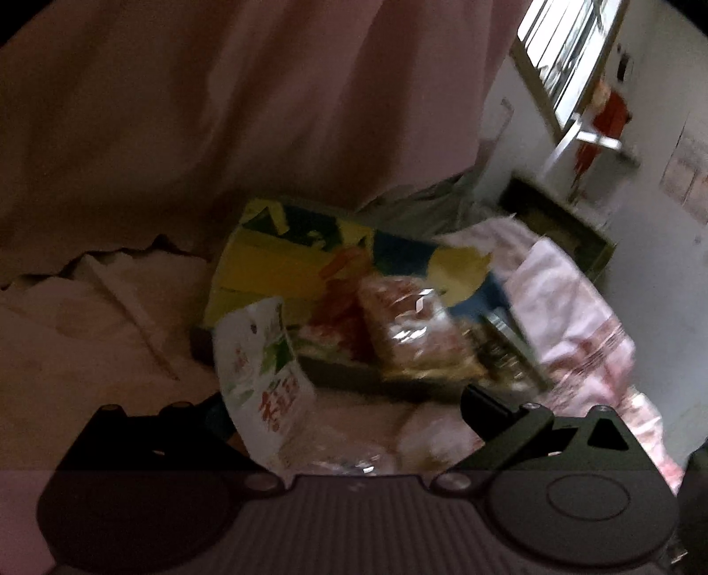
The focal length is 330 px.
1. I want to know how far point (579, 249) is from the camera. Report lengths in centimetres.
81.9
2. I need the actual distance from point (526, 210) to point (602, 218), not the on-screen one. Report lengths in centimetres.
86.5
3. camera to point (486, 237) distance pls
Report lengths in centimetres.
57.9
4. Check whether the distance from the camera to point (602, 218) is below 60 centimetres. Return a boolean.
False
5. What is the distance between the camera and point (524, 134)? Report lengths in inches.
32.0
